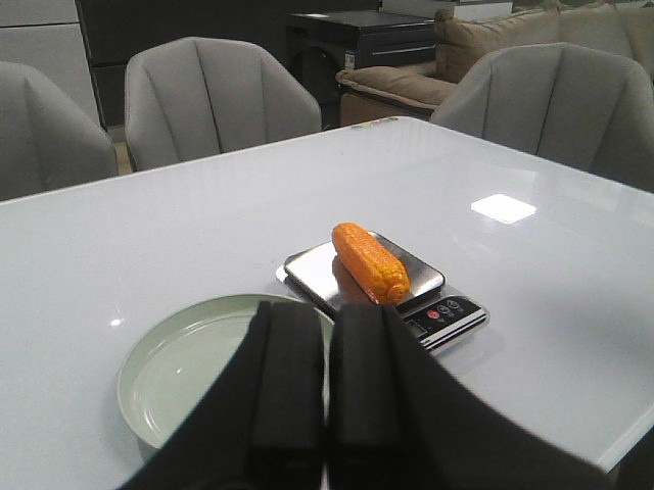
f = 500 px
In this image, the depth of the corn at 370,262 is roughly 19 inches.
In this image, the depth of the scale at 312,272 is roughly 21 inches.
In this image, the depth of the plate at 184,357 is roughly 18 inches.
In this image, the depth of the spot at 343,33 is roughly 83 inches.
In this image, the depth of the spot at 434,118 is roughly 46 inches.
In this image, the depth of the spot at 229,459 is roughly 3 inches.
